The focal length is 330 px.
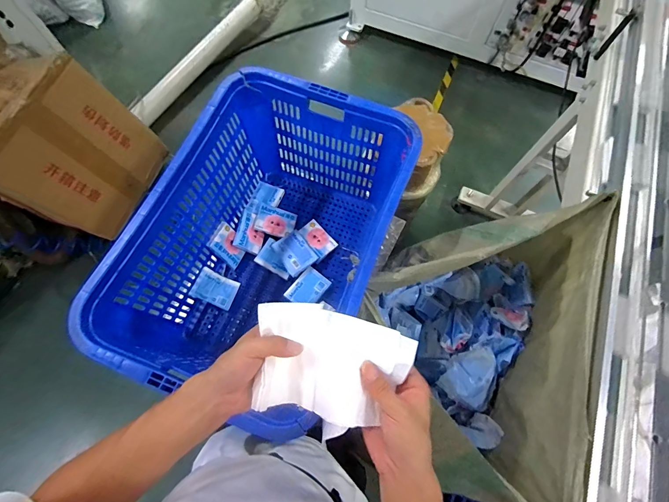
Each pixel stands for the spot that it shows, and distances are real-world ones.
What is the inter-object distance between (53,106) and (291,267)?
1.254m

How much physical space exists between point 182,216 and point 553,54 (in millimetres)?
2590

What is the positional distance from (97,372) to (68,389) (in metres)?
0.156

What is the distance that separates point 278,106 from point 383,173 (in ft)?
1.157

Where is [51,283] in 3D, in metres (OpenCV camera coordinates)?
(-1.584, 0.182, 1.856)

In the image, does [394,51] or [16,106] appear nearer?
[16,106]

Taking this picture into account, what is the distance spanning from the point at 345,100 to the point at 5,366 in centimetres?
234.1

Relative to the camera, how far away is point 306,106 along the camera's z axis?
89.5 cm

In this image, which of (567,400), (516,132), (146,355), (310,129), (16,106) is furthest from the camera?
(516,132)

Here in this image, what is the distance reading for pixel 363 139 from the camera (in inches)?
35.65

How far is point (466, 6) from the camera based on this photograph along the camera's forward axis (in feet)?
6.769

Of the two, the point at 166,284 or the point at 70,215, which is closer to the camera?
the point at 166,284

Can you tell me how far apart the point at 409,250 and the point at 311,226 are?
1.062ft

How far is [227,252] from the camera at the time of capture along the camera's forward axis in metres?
1.018

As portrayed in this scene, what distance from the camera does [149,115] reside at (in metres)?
2.097

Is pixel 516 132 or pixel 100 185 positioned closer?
pixel 100 185

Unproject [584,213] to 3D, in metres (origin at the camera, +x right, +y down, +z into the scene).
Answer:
(0.573, -0.086, 0.760)

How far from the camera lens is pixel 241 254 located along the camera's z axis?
1.056 metres

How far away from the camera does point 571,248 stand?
30.36 inches

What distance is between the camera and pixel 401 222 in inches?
44.65

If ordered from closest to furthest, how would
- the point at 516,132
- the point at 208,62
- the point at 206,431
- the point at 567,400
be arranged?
the point at 206,431 → the point at 567,400 → the point at 516,132 → the point at 208,62

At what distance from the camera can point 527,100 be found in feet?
7.854

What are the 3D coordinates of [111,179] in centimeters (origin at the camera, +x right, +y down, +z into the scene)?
(-107.7, -34.4, 160.2)
